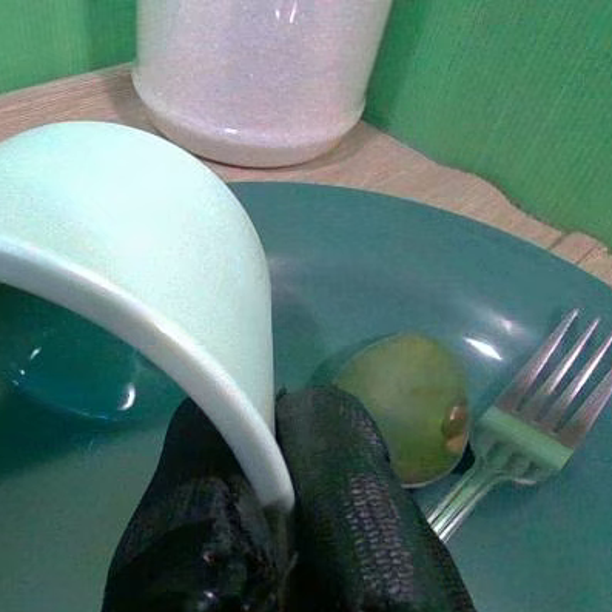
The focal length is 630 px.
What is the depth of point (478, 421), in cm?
16.3
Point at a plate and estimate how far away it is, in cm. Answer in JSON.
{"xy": [583, 569], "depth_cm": 14.3}
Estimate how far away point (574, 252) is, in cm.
23.7
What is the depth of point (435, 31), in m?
0.247
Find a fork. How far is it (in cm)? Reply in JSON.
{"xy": [526, 438], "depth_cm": 15.3}
